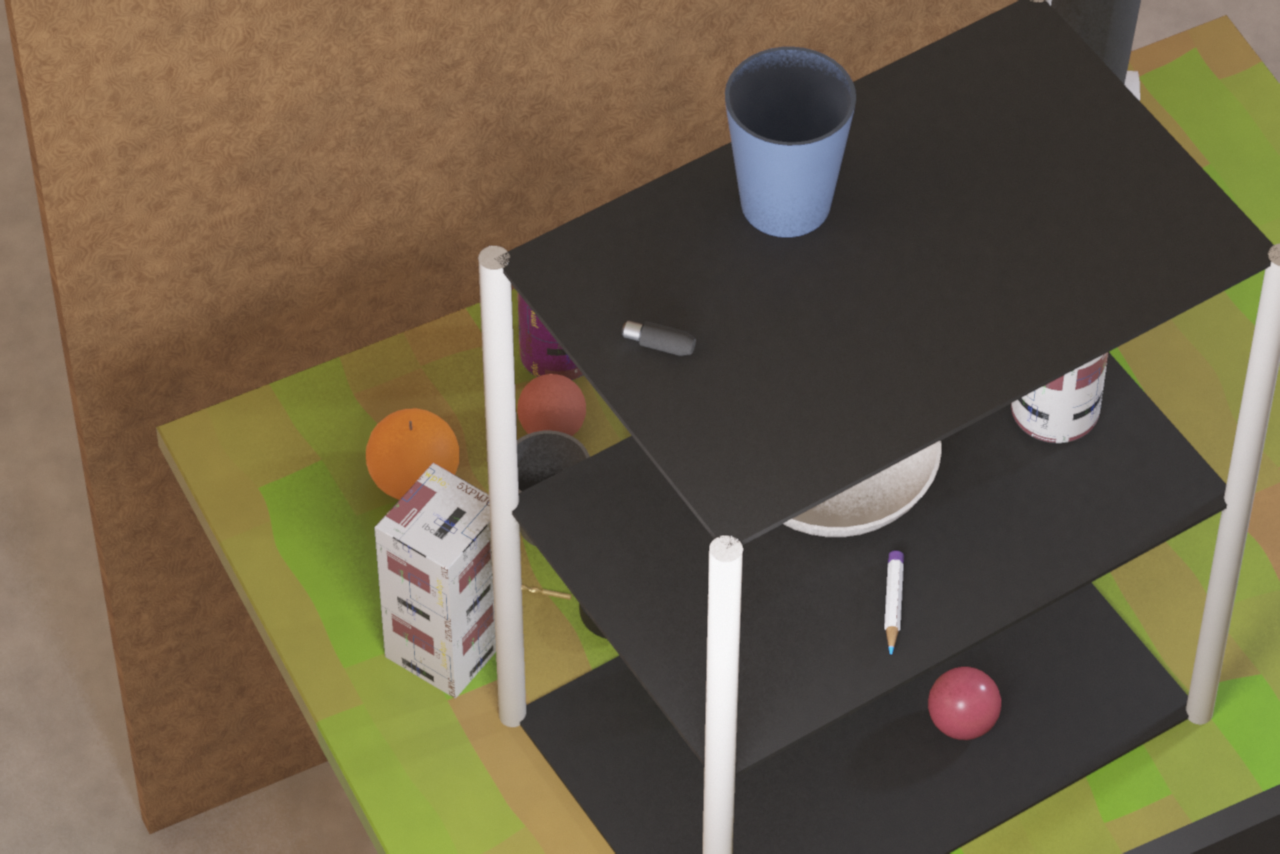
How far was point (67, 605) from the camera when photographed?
471.2 centimetres

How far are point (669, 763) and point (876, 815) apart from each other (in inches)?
6.60

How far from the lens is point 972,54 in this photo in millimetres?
3172

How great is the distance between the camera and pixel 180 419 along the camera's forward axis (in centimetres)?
369.6

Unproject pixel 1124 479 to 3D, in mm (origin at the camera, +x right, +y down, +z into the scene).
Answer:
(359, 39, 3301)

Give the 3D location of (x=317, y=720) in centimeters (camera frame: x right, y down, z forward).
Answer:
(-25.5, 23.2, 351.9)

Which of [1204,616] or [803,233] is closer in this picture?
[803,233]

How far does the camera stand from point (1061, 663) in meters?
3.545

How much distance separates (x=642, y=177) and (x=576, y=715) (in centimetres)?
74.0

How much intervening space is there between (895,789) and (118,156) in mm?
855

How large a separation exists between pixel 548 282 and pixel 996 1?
47.41 inches

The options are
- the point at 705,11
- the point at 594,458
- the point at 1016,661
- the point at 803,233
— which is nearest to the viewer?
the point at 803,233

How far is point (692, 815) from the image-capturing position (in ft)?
11.352

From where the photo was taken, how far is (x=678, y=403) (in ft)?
9.796

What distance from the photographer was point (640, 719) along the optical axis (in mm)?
3513

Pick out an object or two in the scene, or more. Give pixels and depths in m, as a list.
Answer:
- cup [788,136]: 3.083 m
- ball [551,405]: 3.639 m

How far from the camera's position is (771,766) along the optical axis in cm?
348.7
